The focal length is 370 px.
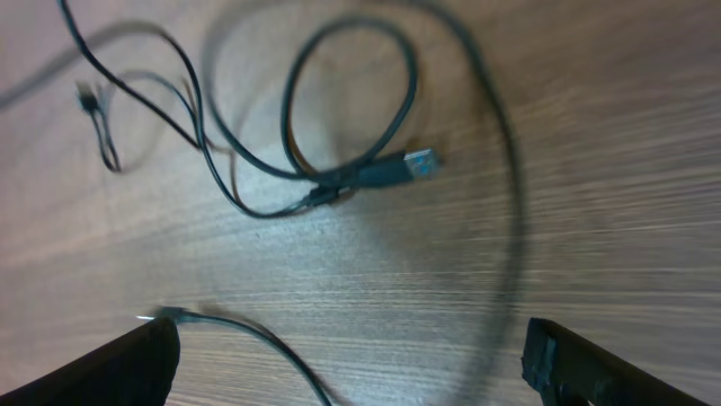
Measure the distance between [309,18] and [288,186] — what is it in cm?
9.7

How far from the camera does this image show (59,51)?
0.39 metres

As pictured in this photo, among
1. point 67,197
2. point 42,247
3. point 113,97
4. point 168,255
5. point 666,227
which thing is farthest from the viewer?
point 42,247

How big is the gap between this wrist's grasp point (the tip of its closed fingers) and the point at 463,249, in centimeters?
8.3

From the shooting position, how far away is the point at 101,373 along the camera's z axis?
66mm

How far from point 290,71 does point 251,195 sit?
0.261ft

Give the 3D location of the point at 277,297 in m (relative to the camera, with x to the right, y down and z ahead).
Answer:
(-0.048, 0.057, 0.220)

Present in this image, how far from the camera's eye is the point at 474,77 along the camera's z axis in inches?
6.26

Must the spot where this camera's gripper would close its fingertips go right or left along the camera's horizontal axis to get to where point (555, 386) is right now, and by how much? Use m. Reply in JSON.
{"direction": "right", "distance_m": 0.046}

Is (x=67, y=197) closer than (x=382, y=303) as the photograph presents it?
No

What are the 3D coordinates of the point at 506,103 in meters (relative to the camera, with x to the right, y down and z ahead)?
(0.063, -0.041, 0.152)

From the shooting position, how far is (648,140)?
0.419ft

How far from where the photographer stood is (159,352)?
0.09 meters

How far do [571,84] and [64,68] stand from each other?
467mm

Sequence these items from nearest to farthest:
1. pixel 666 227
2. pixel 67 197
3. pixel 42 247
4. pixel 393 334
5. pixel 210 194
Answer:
pixel 666 227 < pixel 393 334 < pixel 210 194 < pixel 67 197 < pixel 42 247

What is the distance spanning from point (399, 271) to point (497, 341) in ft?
0.17

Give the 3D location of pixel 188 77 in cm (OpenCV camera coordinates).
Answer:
(-12.3, -9.2, 26.7)

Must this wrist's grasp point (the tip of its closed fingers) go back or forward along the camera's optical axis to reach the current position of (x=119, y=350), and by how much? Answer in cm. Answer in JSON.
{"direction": "back", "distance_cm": 2.3}

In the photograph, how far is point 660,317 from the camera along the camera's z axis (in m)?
0.13

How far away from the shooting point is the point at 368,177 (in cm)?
18.6

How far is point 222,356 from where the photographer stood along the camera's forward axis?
24.7cm

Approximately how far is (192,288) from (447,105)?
21.6cm

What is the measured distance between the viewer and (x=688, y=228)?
0.12 metres

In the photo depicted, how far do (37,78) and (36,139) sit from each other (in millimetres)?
70

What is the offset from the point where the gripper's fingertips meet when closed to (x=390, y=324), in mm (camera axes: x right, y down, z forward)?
(17, 25, 86)

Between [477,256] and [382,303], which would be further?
[382,303]

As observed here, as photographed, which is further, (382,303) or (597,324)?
(382,303)
